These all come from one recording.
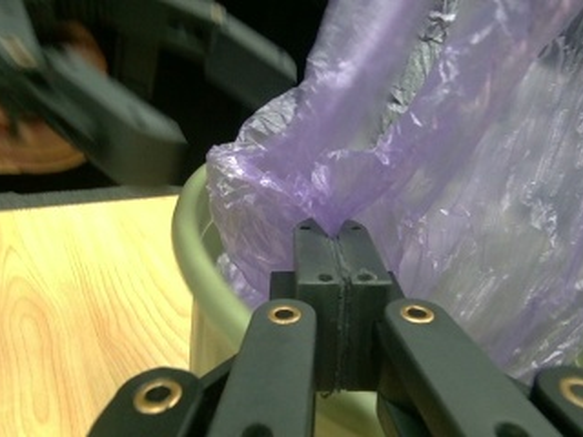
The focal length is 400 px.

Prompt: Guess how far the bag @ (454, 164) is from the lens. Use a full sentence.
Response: The bag @ (454, 164) lies at roughly 12.9 centimeters from the camera.

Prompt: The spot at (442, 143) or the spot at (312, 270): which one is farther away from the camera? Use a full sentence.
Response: Of the spot at (442, 143) and the spot at (312, 270), the one sitting further away is the spot at (442, 143).

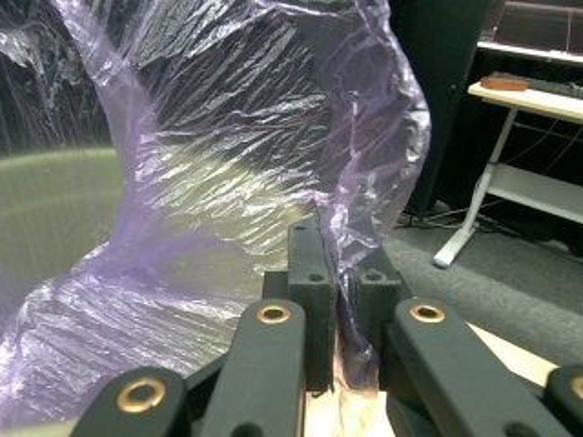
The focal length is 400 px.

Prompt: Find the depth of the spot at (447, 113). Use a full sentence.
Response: The distance between the lens and the spot at (447, 113) is 158.2 centimeters.

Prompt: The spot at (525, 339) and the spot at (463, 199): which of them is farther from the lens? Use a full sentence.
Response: Of the spot at (525, 339) and the spot at (463, 199), the one farther from the camera is the spot at (463, 199).

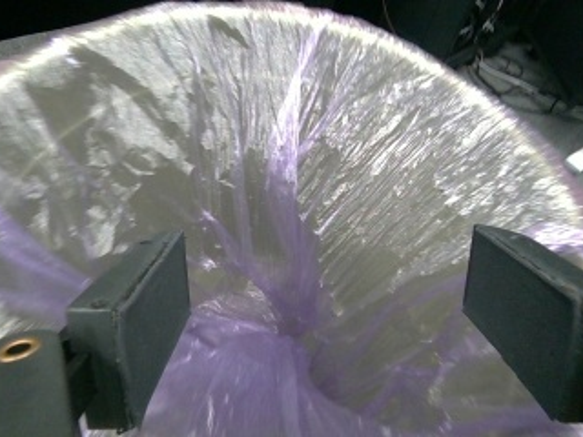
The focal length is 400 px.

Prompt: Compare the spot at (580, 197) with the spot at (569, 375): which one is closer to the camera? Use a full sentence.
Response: Between the spot at (580, 197) and the spot at (569, 375), the one more in the foreground is the spot at (569, 375).

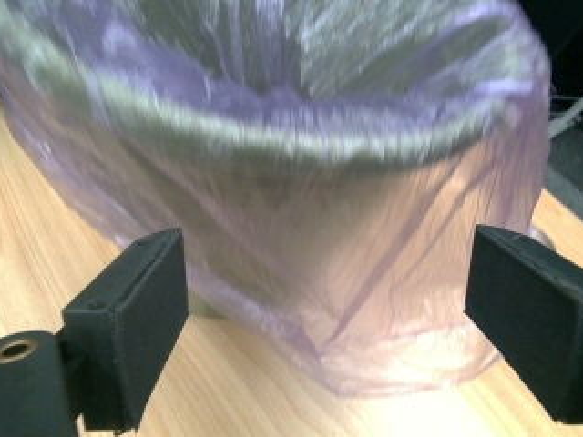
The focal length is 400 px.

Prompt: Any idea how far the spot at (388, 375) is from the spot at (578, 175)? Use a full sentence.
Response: The distance from the spot at (388, 375) to the spot at (578, 175) is 171.2 centimeters.

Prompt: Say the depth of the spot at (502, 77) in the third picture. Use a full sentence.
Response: The image puts the spot at (502, 77) in the third picture at a depth of 171.2 centimeters.

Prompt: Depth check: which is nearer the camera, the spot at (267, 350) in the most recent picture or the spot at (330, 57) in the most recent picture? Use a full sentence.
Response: Between the spot at (267, 350) in the most recent picture and the spot at (330, 57) in the most recent picture, the one that comes first in depth is the spot at (330, 57) in the most recent picture.

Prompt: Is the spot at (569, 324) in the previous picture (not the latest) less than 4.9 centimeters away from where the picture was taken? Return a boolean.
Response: false

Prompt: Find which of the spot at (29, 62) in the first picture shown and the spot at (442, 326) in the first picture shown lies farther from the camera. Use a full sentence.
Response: Checking the spot at (29, 62) in the first picture shown against the spot at (442, 326) in the first picture shown, the farther from the camera turns out to be the spot at (29, 62) in the first picture shown.

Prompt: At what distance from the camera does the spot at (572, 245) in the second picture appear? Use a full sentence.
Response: The estimated depth of the spot at (572, 245) in the second picture from the camera is 189.2 centimeters.

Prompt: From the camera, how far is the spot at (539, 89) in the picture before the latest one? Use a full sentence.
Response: The camera is separated from the spot at (539, 89) in the picture before the latest one by 167.6 centimeters.

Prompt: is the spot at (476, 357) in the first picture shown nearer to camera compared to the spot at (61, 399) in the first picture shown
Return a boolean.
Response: true

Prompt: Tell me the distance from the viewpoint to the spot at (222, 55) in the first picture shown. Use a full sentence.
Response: The camera sees the spot at (222, 55) in the first picture shown at a depth of 17.0 centimeters.

